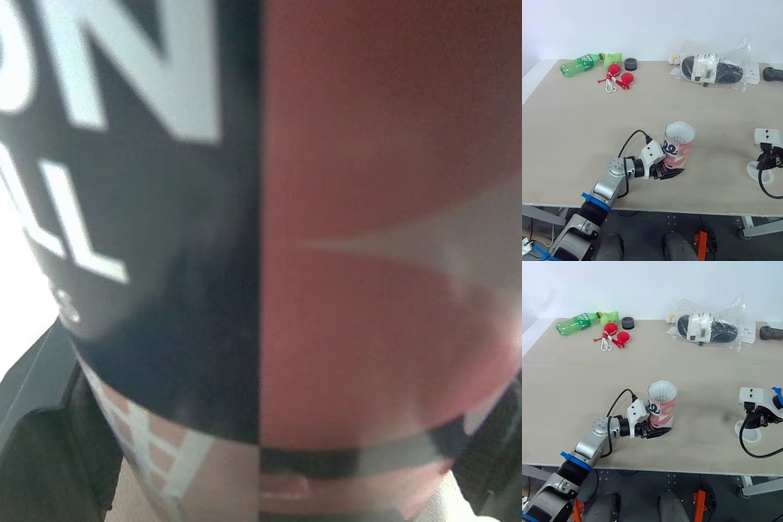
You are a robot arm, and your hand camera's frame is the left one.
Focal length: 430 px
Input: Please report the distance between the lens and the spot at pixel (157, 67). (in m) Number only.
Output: 0.034
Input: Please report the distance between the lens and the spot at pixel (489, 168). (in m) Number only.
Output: 0.039
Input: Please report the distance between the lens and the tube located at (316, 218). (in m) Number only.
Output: 0.039
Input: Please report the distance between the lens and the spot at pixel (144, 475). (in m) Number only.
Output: 0.061
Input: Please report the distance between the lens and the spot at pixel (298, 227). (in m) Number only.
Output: 0.039
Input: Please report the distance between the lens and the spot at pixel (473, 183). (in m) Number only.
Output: 0.039
